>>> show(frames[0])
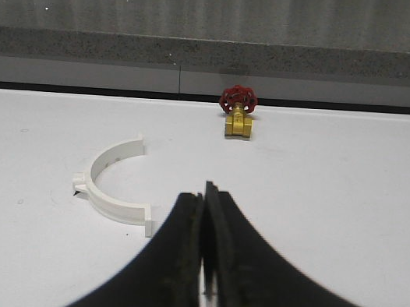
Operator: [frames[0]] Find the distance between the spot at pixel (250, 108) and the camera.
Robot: 53.0 centimetres
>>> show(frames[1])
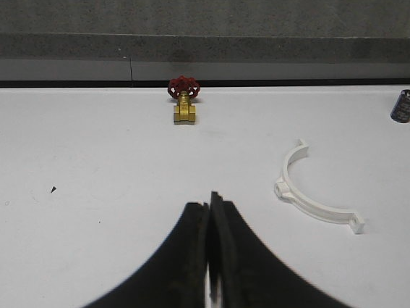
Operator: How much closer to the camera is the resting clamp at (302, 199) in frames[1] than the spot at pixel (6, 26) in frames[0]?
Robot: 10.2 centimetres
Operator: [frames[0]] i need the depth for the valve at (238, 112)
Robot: 49.6 centimetres
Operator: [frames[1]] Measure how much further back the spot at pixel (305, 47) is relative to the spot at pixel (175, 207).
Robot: 15.3 centimetres
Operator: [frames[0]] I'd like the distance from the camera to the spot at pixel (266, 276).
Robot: 7.4 centimetres
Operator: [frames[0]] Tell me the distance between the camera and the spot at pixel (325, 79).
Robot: 55.7 centimetres
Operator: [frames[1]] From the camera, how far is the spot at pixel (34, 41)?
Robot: 53.9 centimetres
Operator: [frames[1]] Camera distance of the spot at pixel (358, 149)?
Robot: 51.9 centimetres
